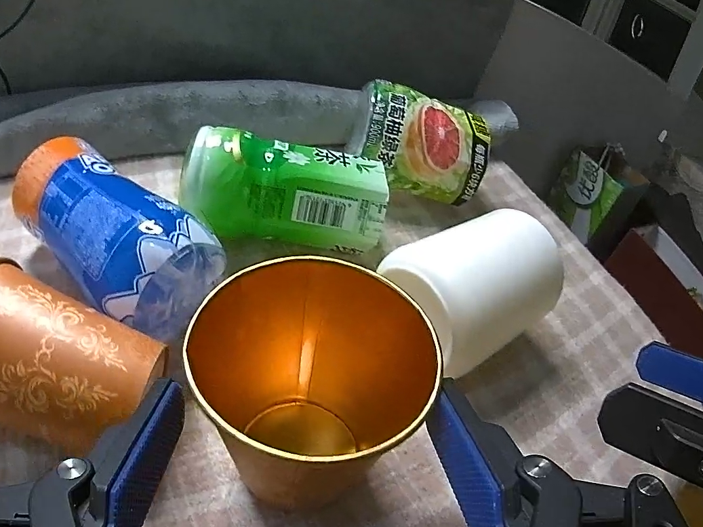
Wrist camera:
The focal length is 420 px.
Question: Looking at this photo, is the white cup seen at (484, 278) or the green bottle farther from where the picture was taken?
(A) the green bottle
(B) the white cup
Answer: A

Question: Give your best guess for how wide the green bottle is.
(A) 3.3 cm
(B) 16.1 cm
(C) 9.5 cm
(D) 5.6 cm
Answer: D

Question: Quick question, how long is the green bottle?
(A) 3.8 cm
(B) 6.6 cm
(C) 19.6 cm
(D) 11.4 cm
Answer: D

